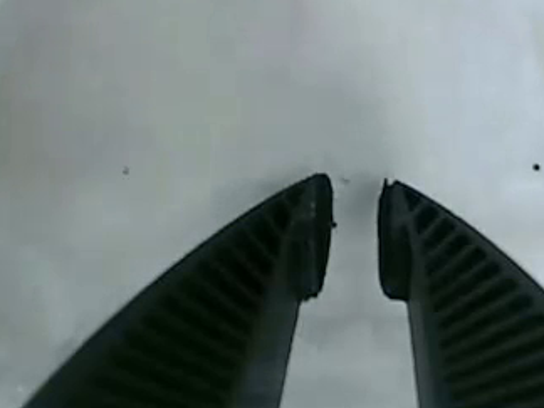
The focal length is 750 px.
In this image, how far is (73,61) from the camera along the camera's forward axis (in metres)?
0.150

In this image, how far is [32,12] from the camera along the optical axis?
14.7 centimetres

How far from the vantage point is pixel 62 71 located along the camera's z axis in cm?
15.1

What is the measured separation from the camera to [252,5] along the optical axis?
141 millimetres

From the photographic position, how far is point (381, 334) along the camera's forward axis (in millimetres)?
165

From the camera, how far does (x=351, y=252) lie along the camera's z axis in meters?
0.158

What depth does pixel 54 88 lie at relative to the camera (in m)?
0.152
